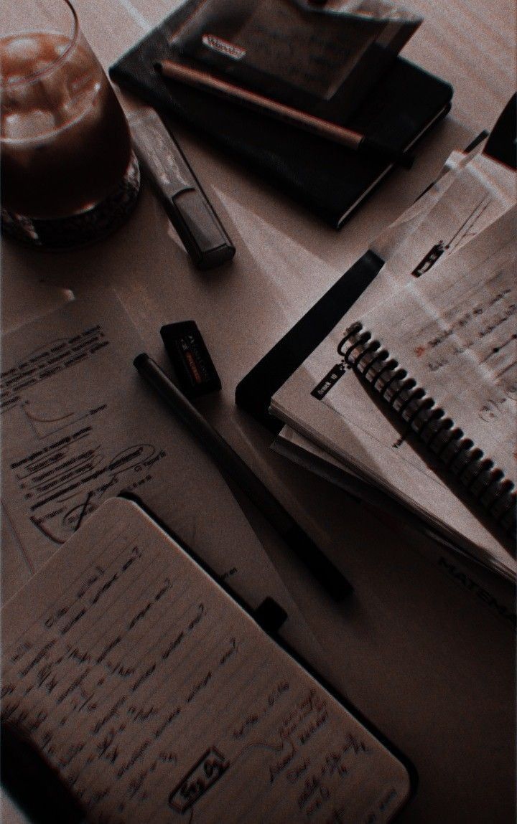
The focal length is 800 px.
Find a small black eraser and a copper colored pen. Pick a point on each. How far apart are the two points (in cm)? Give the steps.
Small black eraser: pixel (189, 358), depth ≈ 36.0 cm
Copper colored pen: pixel (283, 112), depth ≈ 39.7 cm
Offset in the image plane ≈ 13.3 cm
Depth offset = 39.7 − 36.0 = 3.7 cm
Distance = √(offset in the image plane² + depth offset²) = √(13.3² + 3.7²) = 13.8 cm
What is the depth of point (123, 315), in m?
0.375
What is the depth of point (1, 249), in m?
0.391
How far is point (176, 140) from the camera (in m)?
0.411
